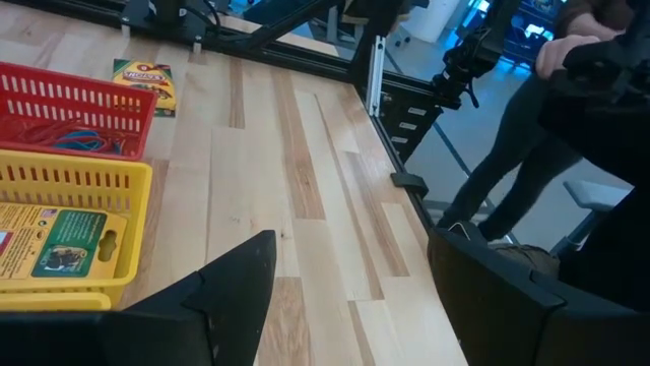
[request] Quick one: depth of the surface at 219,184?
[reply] That's 37.1 cm.
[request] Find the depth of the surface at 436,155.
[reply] Roughly 239.9 cm from the viewpoint.
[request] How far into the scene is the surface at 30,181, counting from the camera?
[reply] 25.8 cm.
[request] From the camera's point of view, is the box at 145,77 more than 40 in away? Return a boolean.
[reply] False
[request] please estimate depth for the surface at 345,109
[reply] Roughly 60.0 cm.
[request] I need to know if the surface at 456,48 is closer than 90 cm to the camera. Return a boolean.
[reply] True
